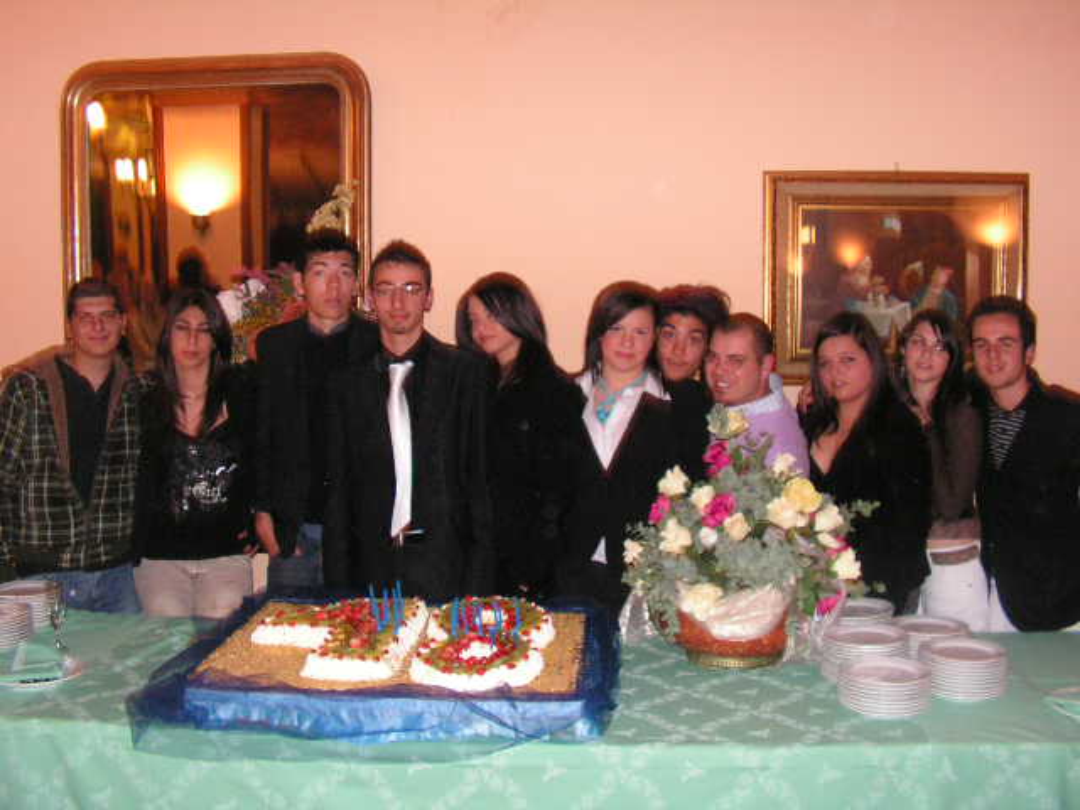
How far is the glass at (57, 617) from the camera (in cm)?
272.1
